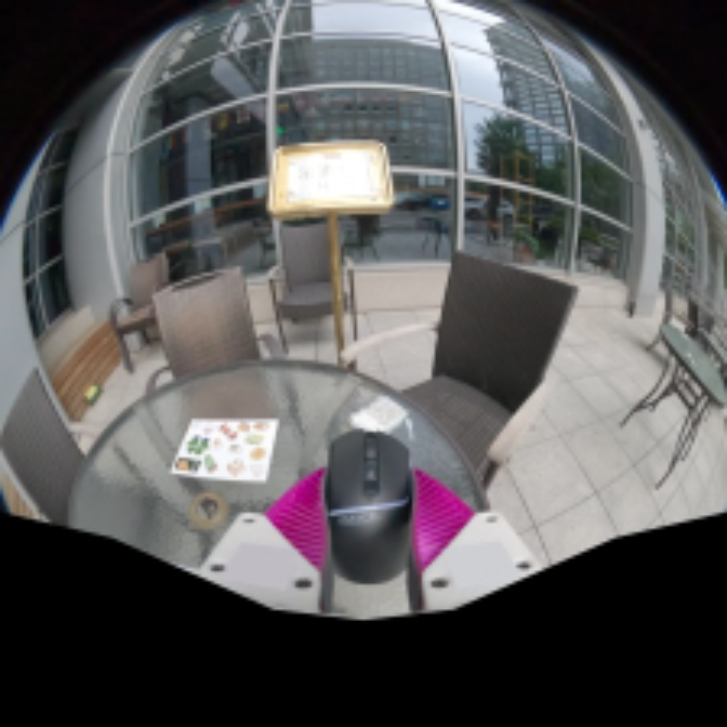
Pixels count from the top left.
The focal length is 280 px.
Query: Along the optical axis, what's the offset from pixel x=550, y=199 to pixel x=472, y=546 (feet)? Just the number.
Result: -7.7
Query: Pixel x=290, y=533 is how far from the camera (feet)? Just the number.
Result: 0.3
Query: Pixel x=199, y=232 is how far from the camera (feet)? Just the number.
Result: 8.2
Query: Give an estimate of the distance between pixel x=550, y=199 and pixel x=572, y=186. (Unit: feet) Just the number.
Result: 1.5
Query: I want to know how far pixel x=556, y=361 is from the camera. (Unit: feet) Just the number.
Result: 6.6
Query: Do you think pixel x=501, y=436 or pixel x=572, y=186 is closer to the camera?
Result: pixel x=501, y=436
